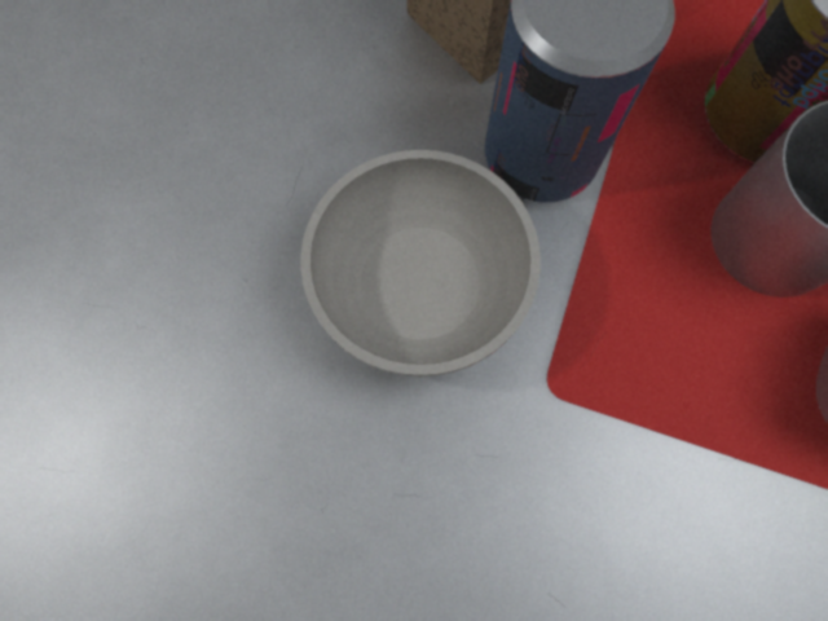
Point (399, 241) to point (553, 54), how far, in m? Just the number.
0.13
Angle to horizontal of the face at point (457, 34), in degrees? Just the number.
90
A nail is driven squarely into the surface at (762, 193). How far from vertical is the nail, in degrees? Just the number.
89
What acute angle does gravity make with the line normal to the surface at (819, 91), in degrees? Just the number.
90
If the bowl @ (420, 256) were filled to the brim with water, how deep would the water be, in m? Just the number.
0.04
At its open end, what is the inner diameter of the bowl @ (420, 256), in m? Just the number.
0.10
